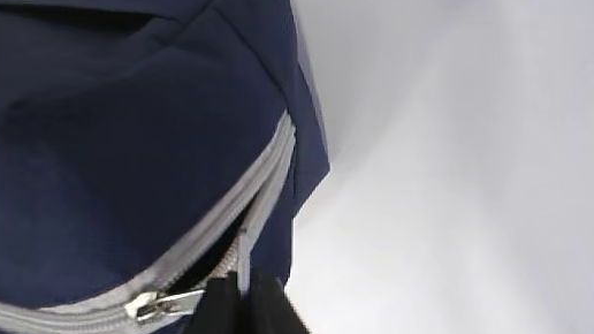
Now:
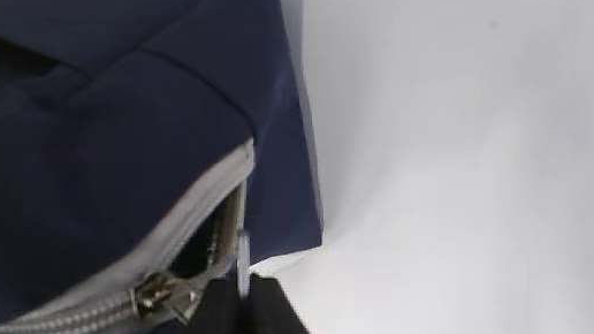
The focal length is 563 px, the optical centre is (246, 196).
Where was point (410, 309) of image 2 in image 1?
[375, 202]
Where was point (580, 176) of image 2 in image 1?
[481, 70]
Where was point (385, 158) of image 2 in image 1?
[340, 85]
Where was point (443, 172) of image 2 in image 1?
[385, 86]
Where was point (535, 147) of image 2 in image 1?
[447, 55]
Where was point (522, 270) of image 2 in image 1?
[452, 150]
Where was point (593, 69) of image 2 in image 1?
out of view
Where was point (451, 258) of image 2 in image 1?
[401, 153]
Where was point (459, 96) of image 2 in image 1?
[388, 27]
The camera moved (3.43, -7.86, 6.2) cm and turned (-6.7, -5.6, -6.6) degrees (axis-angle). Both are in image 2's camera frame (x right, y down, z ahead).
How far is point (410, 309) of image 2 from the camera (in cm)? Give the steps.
In image 1: (375, 202)
Lens distortion: small
Corrected for the turn = (375, 202) rotated by (6.7, 5.6, 6.6) degrees = (437, 154)
Parallax in y = 154 - 309 = -155 px
Pixels from centre = 154 - 196 = -42 px
Depth = (focal length * move down - pixels from centre * move ahead) / parallax = (563 * (-7.86) - (-42) * 6.2) / (-155) = (-4425.18 - (-260.4)) / (-155) = -4164.78 / (-155) = 26.9 cm
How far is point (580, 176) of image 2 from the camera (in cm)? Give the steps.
In image 1: (481, 70)
Lens distortion: small
Corrected for the turn = (481, 70) rotated by (6.7, 5.6, 6.6) degrees = (576, 25)
Parallax in y = 25 - 176 = -151 px
Pixels from centre = 25 - 196 = -171 px
Depth = (focal length * move down - pixels from centre * move ahead) / parallax = (563 * (-7.86) - (-171) * 6.2) / (-151) = (-4425.18 - (-1060.2)) / (-151) = -3364.98 / (-151) = 22.3 cm
